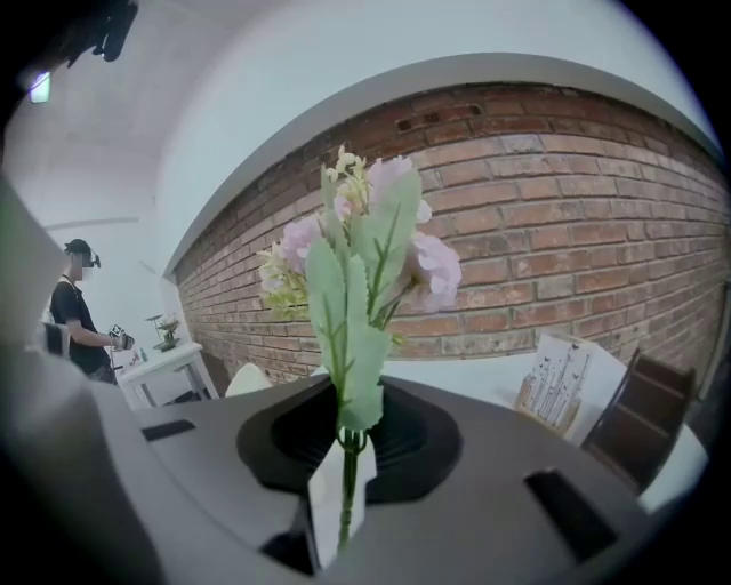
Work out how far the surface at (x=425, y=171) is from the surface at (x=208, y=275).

122 cm

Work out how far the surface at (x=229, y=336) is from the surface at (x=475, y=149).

136 cm

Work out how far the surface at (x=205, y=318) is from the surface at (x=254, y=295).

79 cm

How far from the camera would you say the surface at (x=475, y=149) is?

29 cm

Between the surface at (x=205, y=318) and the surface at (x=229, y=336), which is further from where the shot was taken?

the surface at (x=205, y=318)

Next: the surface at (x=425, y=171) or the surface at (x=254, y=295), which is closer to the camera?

the surface at (x=425, y=171)

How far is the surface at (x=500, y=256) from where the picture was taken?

32 cm

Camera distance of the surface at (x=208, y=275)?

88 cm

